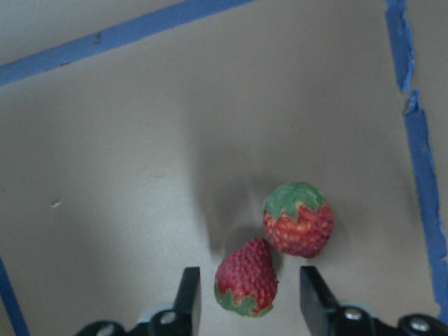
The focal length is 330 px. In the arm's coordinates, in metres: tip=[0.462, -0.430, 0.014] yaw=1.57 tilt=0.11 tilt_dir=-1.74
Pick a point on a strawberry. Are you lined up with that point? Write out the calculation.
Strawberry: pixel (246, 281)
Going straight down, the gripper lands at: (249, 285)
Error right in the image: about 0.000 m
Error up in the image: about 0.009 m
Image right, in the arm's axes = (cos(yaw), sin(yaw)) = (cos(1.57), sin(1.57)) = (0.001, 1.000)
Image up, in the arm's axes = (-sin(yaw), cos(yaw)) = (-1.000, 0.001)
Move = error right * image right + error up * image up = 0.000 * (0.001, 1.000) + 0.009 * (-1.000, 0.001) = (-0.009, 0.000) m
New position = tip + move = (0.462, -0.430) + (-0.009, 0.000) = (0.453, -0.430) m
Distance to move = sqrt((-0.009)^2 + 0.000^2) = 0.009 m
Lined up (within 0.02 m)? 0.009 < 0.02, so yes
